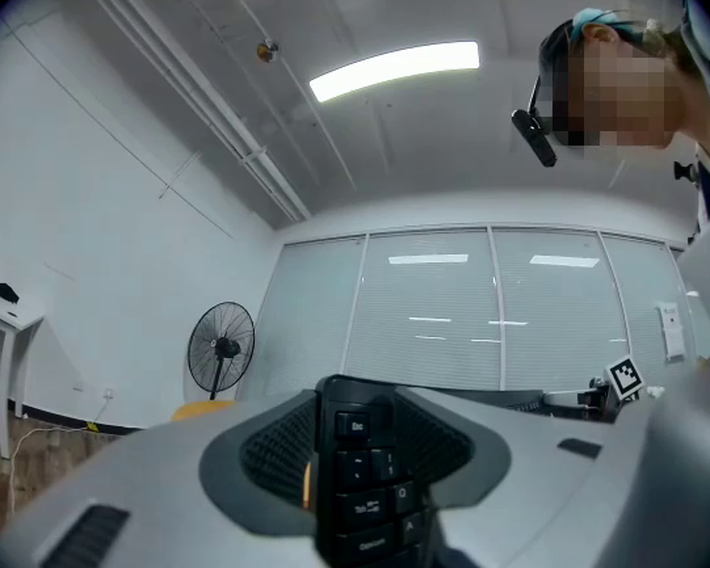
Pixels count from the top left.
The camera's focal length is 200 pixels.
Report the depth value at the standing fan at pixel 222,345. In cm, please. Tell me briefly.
Looking through the camera, the standing fan at pixel 222,345 is about 137 cm away.

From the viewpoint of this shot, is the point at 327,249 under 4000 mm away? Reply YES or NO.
YES.

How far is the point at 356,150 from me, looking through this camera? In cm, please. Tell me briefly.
In camera coordinates, the point at 356,150 has a depth of 215 cm.

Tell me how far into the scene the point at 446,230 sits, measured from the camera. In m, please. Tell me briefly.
The distance between the lens and the point at 446,230 is 1.58 m.

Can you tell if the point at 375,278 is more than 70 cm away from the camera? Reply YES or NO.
YES.

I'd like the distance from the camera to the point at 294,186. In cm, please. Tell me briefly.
In camera coordinates, the point at 294,186 has a depth of 240 cm.

